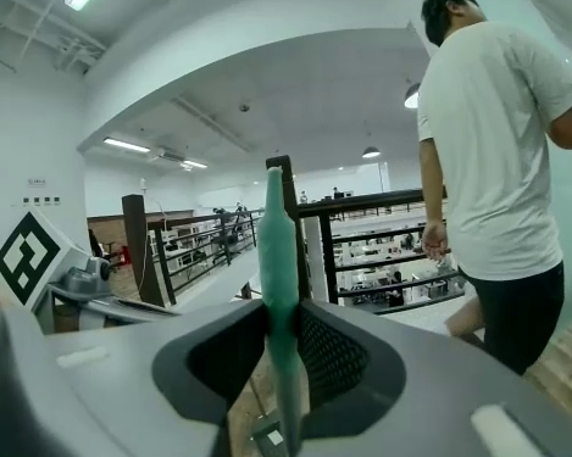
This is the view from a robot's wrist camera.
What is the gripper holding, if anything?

A green, bottle-shaped object

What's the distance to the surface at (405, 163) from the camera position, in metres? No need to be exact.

~5.4 m.

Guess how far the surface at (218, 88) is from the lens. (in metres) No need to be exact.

~3.0 m.

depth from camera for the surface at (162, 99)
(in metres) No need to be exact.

~1.3 m.

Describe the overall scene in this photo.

A gripper is in the foreground of a large indoor space with white walls, with a green bottle-shaped object between its jaws. Dark railings run across the middle, overlooking a busy area below. A person stands on the right, facing away from the camera.

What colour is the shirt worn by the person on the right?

White

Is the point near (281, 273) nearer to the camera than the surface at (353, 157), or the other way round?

The point near (281, 273).

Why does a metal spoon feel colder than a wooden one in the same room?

Metal conducts heat away from your hand faster than wood does.

